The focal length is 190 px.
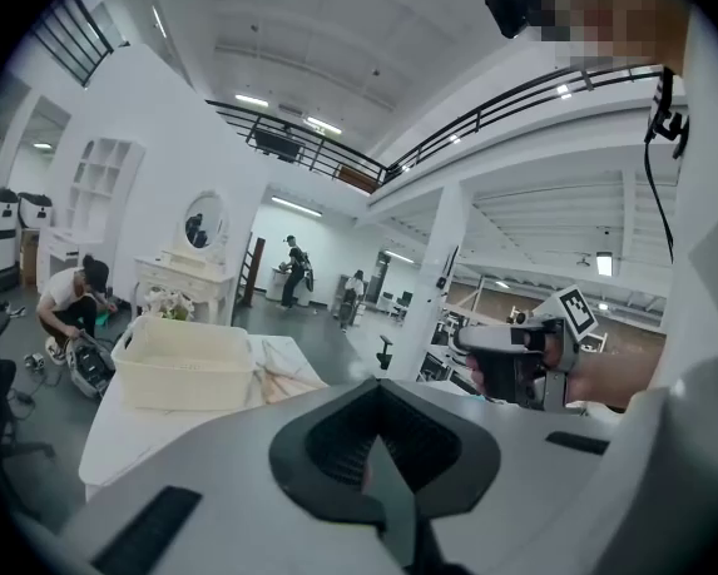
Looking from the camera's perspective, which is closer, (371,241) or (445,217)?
(445,217)

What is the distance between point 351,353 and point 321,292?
95.50 inches

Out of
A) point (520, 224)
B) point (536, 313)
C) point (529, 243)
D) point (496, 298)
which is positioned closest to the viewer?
point (536, 313)

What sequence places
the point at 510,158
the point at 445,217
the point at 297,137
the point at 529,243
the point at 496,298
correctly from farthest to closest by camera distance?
the point at 496,298 > the point at 297,137 > the point at 529,243 > the point at 445,217 > the point at 510,158

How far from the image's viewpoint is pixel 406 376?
172.3cm

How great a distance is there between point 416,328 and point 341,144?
393.2 centimetres

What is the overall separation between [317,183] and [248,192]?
1896 millimetres

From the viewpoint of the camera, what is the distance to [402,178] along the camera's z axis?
2.577 meters

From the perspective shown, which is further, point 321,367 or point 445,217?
point 321,367

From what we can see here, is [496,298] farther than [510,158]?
Yes

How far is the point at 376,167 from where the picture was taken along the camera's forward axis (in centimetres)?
409.0

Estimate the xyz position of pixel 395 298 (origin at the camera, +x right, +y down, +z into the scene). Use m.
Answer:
(1.056, 0.333, 5.435)

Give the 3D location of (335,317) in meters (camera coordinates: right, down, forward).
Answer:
(-0.577, 0.725, 4.527)

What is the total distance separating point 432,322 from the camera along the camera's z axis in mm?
1721

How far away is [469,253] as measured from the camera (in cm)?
412.9

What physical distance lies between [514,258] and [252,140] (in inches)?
250.06

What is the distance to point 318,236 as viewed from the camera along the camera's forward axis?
15.340 ft

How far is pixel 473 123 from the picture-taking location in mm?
1720

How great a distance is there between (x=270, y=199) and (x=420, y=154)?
343.5cm

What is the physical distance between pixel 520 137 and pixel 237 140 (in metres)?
2.845

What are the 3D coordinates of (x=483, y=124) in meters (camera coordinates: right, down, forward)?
(1.450, -1.985, 1.573)

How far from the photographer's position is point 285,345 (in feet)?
2.963

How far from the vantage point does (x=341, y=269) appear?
5.037 meters
